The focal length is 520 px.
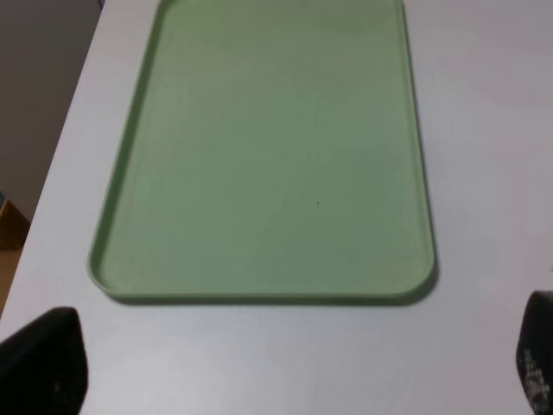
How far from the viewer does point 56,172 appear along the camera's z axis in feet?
1.558

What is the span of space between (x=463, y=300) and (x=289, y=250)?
129 millimetres

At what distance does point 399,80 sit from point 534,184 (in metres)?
0.155

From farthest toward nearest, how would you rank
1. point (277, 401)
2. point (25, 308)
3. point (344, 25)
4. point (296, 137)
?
point (344, 25) → point (296, 137) → point (25, 308) → point (277, 401)

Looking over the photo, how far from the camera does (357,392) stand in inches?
13.51

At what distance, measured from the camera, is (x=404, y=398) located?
339mm

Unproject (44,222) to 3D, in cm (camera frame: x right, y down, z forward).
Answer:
(-19.4, 1.4, 44.5)

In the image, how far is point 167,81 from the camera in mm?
527

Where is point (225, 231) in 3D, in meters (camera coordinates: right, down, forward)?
(-0.041, 0.020, 0.420)

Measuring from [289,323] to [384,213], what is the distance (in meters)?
0.118

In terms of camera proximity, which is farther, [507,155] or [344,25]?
[344,25]

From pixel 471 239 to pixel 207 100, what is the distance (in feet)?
0.885

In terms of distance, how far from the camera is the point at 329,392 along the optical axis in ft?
1.131

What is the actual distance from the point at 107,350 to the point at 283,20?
1.239 ft

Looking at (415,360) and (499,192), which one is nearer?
(415,360)

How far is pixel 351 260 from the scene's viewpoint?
0.395m

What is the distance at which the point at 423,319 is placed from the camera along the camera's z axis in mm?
367

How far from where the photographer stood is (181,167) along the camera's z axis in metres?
0.462

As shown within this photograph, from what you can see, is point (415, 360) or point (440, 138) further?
point (440, 138)

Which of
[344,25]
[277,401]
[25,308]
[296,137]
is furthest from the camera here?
[344,25]

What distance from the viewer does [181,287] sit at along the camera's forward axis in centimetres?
39.5

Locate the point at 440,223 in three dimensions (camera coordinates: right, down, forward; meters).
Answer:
(0.127, 0.014, 0.409)

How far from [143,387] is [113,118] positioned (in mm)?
264
